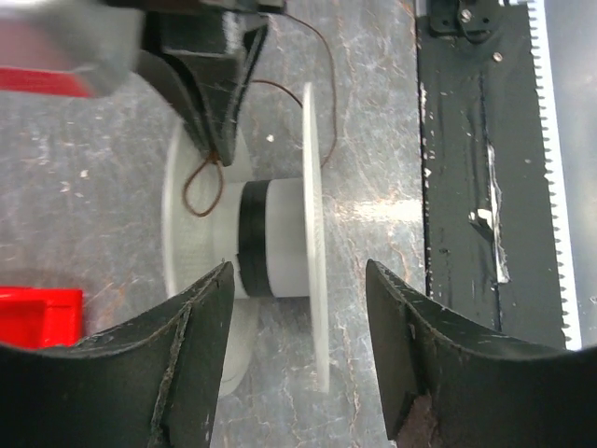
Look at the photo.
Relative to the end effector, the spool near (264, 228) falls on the left.
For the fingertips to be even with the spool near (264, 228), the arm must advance 2.2 in.
